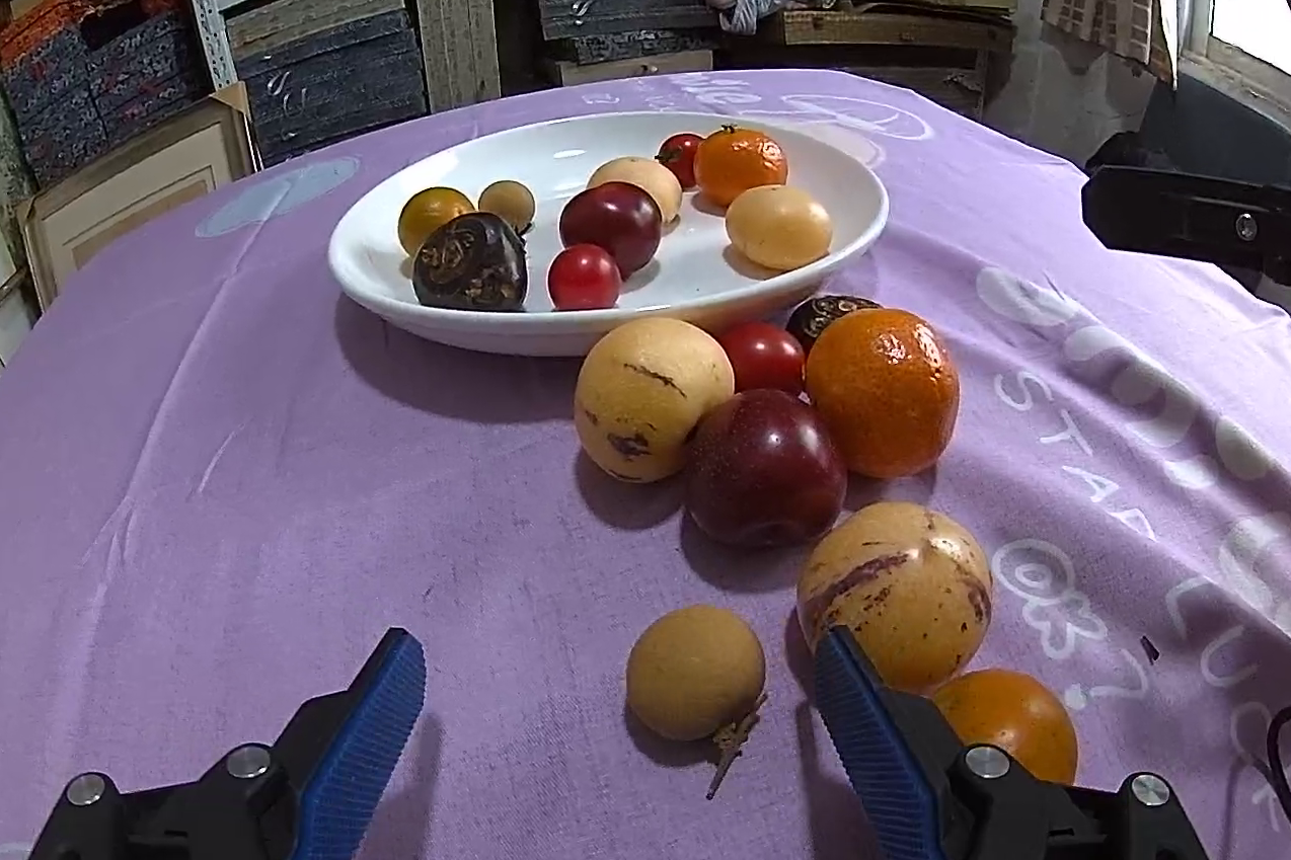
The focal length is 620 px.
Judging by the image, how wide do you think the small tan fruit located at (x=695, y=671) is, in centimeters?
About 2.9 centimeters
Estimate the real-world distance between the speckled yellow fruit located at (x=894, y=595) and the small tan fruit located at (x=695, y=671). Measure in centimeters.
About 4.2 centimeters
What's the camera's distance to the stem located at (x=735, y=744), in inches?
About 4.9 inches
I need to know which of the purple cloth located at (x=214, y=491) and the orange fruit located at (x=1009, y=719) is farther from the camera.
The purple cloth
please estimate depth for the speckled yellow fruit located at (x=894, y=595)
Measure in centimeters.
About 11.2 centimeters
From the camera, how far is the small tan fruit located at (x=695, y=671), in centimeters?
About 12.0 centimeters
